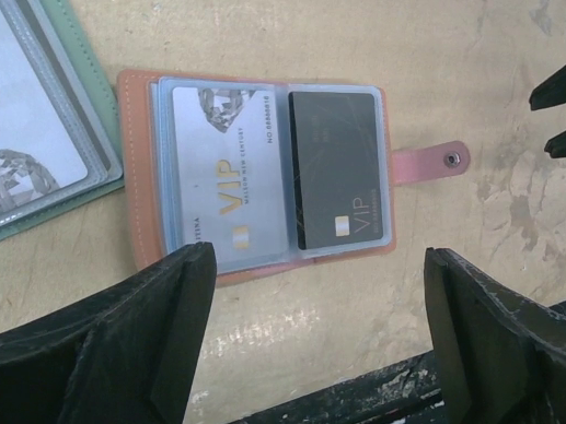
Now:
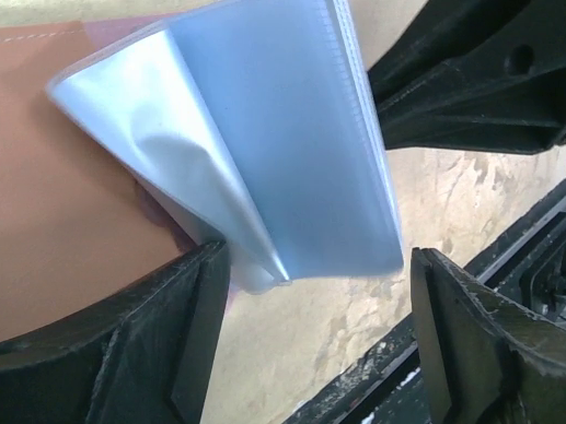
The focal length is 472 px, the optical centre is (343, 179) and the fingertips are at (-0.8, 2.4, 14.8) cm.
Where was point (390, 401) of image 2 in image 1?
[422, 415]
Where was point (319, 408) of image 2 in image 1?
[360, 404]
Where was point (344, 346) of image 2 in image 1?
[383, 347]
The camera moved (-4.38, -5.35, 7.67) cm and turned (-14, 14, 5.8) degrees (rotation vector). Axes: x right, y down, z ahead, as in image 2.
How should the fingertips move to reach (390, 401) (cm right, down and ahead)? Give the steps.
Match in image 1: (422, 415)
Lens distortion: small
Without the rotation = (422, 415) rotated by (14, -14, -5.8) degrees = (320, 279)
Disparity in y = 279 - 401 = -122 px
Pixels from centre = 279 - 179 = 100 px
Depth = (focal length * move down - pixels from centre * move ahead) / disparity = (472 * (-5.35) - 100 * 7.67) / (-122) = (-2525.2 - 767) / (-122) = -3292.2 / (-122) = 27.0 cm
Right of the camera = (x - centre x) * depth / focal length = (390 - 343) * 27.0 / 472 = 2.7 cm
Down from the camera = (y - centre y) * depth / focal length = (401 - 179) * 27.0 / 472 = 12.7 cm
Offset = (right, down, depth) - fingertips = (2.7, 12.7, 27.0) - (-0.8, 2.4, 14.8) = (3.5, 10.3, 12.2) cm
Between the fingers? no
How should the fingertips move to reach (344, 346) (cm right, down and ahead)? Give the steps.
Match in image 1: (383, 347)
Lens distortion: small
Without the rotation = (383, 347) rotated by (14, -14, -5.8) degrees = (278, 227)
Disparity in y = 227 - 346 = -119 px
Pixels from centre = 227 - 179 = 48 px
Depth = (focal length * move down - pixels from centre * move ahead) / disparity = (472 * (-5.35) - 48 * 7.67) / (-119) = (-2525.2 - 368.16) / (-119) = -2893.36 / (-119) = 24.3 cm
Right of the camera = (x - centre x) * depth / focal length = (344 - 343) * 24.3 / 472 = 0.1 cm
Down from the camera = (y - centre y) * depth / focal length = (346 - 179) * 24.3 / 472 = 8.6 cm
Offset = (right, down, depth) - fingertips = (0.1, 8.6, 24.3) - (-0.8, 2.4, 14.8) = (0.9, 6.2, 9.5) cm
Between the fingers? no
